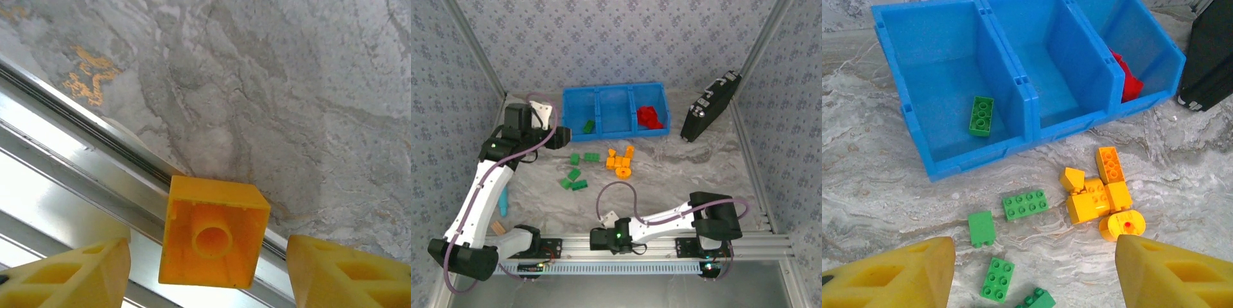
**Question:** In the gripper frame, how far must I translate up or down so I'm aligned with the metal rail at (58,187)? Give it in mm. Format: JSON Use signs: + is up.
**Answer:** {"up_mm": 22}

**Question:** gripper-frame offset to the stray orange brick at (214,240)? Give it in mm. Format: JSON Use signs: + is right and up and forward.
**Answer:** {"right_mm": 2, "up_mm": 9, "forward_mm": -5}

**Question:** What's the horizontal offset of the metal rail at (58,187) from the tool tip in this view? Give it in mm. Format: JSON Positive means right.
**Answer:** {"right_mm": -56}

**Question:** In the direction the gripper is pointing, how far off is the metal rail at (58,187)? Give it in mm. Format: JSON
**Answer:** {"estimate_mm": 9}

